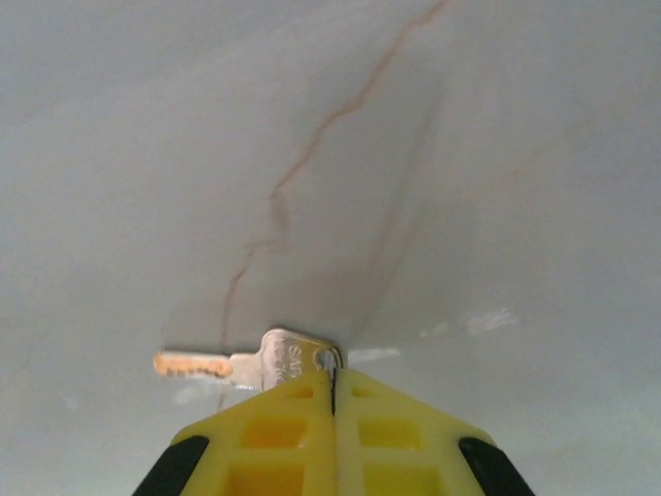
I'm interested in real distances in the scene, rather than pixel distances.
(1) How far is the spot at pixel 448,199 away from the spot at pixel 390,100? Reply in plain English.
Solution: 2.6 cm
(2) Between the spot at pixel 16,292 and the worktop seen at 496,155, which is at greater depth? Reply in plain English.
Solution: The spot at pixel 16,292, I'd say.
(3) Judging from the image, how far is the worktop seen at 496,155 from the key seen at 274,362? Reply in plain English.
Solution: They're about 7.5 cm apart.
